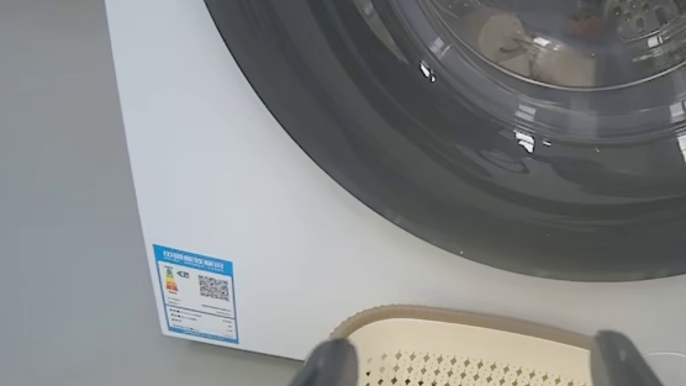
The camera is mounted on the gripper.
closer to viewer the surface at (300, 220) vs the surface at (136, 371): The surface at (300, 220).
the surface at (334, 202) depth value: 46.0 cm.
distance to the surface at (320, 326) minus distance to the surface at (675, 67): 17.9 cm.
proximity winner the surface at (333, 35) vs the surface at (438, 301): The surface at (333, 35).
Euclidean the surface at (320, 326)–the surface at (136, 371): 17.1 cm.
